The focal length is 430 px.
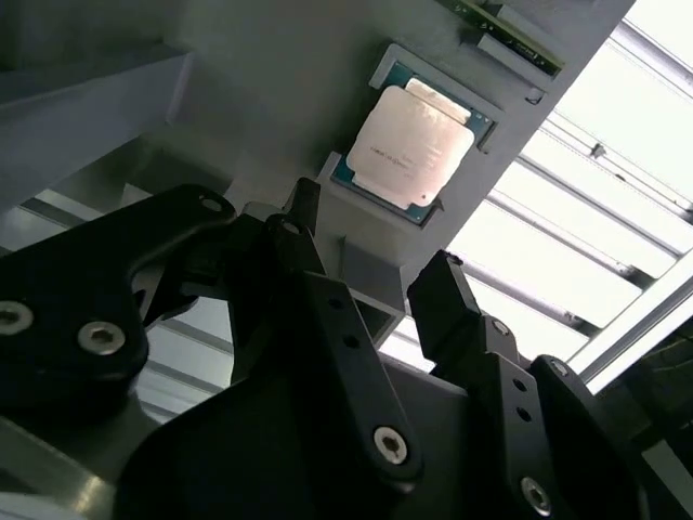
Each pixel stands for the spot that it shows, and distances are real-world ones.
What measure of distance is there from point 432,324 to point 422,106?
87 millimetres

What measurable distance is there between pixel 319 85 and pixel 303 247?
3.92 inches

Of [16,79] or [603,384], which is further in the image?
[603,384]

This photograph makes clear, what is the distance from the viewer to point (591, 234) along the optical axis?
0.22 m

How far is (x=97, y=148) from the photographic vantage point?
0.13 meters

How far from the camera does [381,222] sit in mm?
210

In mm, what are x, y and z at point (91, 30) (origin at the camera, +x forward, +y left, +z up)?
(170, 102, 91)

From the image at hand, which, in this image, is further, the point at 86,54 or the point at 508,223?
the point at 508,223

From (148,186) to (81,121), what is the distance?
92 mm

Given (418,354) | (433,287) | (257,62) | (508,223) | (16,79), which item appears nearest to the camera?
(16,79)

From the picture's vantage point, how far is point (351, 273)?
0.19 metres

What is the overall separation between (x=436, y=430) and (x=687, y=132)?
199 millimetres

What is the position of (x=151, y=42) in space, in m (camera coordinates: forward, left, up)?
(0.172, 0.078, 0.087)

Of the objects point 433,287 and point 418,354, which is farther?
point 418,354

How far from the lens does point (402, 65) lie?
16.3 cm

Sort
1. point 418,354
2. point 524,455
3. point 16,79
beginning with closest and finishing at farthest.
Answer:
point 524,455
point 16,79
point 418,354

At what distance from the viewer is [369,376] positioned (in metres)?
0.07

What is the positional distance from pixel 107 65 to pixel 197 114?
61mm

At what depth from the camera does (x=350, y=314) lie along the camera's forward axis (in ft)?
0.28

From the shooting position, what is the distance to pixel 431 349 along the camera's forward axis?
0.13m

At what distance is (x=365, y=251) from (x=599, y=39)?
132mm

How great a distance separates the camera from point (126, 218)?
8.8 cm

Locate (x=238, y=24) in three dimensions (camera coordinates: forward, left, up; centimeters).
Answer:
(16.8, 4.2, 9.2)
